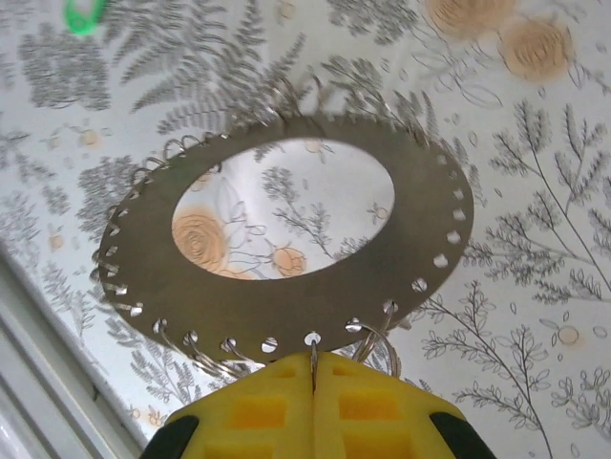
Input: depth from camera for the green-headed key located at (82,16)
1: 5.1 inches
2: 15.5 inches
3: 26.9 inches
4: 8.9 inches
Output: 4
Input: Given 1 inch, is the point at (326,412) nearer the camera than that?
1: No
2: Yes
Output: 1
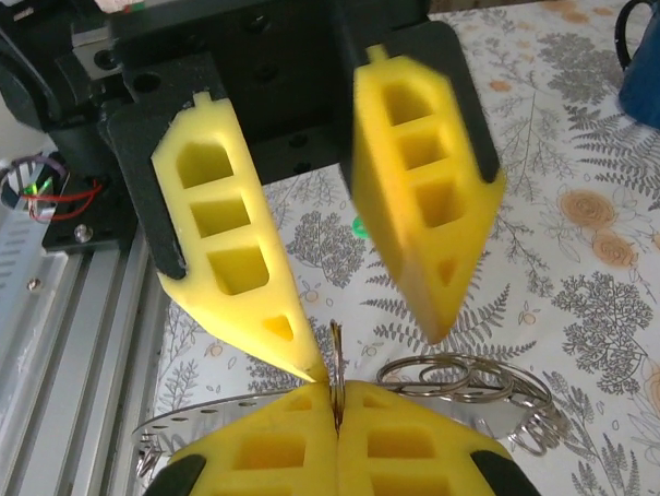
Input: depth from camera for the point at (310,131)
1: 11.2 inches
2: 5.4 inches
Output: 2
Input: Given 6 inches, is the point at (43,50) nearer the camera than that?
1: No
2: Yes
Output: 1
